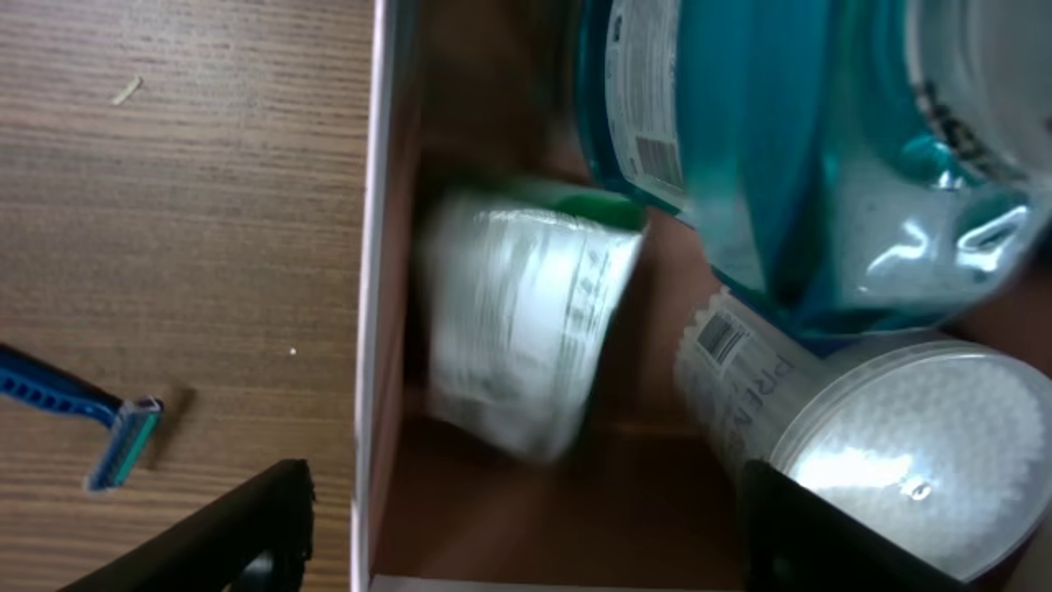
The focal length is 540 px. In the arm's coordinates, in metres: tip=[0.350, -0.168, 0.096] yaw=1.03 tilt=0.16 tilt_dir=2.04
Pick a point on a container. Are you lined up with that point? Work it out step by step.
Container: pixel (904, 425)
Spot straight below the gripper: (500, 295)
Gap right in the image: about 0.098 m
Gap up in the image: about -0.009 m
Image right, in the arm's axes = (cos(yaw), sin(yaw)) = (cos(1.03), sin(1.03)) = (0.515, 0.857)
Image up, in the arm's axes = (-sin(yaw), cos(yaw)) = (-0.857, 0.515)
Move = gap right * image right + gap up * image up = 0.098 * (0.515, 0.857) + (-0.009) * (-0.857, 0.515) = (0.058, 0.079) m
New position = tip + move = (0.350, -0.168) + (0.058, 0.079) = (0.408, -0.089) m
Length of the move = sqrt(0.058^2 + 0.079^2) = 0.098 m
Lined up (within 0.02 m)? 0.098 >= 0.02, so no
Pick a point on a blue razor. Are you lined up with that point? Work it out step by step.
Blue razor: pixel (35, 383)
Spot straight below the gripper: (500, 295)
Gap right in the image: about -0.164 m
Gap up in the image: about -0.028 m
Image right, in the arm's axes = (cos(yaw), sin(yaw)) = (cos(1.03), sin(1.03)) = (0.515, 0.857)
Image up, in the arm's axes = (-sin(yaw), cos(yaw)) = (-0.857, 0.515)
Move = gap right * image right + gap up * image up = -0.164 * (0.515, 0.857) + (-0.028) * (-0.857, 0.515) = (-0.060, -0.155) m
New position = tip + move = (0.350, -0.168) + (-0.060, -0.155) = (0.290, -0.323) m
Length of the move = sqrt((-0.060)^2 + (-0.155)^2) = 0.166 m
Lined up (within 0.02 m)? 0.166 >= 0.02, so no
